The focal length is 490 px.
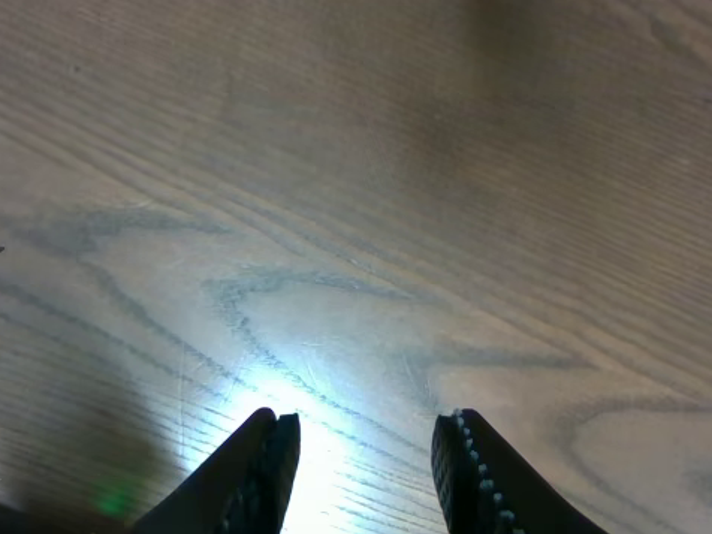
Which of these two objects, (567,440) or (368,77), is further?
(567,440)

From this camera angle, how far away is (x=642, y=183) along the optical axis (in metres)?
0.269

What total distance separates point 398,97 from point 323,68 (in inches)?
1.69

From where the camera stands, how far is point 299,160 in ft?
0.865

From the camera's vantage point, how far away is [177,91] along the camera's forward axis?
0.259 meters

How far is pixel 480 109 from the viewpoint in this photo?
0.264m

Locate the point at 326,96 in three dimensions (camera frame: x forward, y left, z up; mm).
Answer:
(261, 16, 91)

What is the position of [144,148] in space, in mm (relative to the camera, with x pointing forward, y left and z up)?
(261, 113, 63)

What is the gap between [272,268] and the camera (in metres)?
0.269

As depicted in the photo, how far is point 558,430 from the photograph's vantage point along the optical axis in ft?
0.924

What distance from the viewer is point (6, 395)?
272mm

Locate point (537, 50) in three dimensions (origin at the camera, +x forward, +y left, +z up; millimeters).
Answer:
(261, -99, 118)

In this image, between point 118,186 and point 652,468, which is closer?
point 118,186

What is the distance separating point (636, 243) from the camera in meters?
0.273

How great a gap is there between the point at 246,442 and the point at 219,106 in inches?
8.77

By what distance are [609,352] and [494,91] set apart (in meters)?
0.163

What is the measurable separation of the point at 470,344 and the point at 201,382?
0.153 metres

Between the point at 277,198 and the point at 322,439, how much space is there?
5.46 inches

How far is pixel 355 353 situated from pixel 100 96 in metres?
0.194

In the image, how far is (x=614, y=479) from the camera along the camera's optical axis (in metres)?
0.285

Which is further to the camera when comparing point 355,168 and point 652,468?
point 652,468
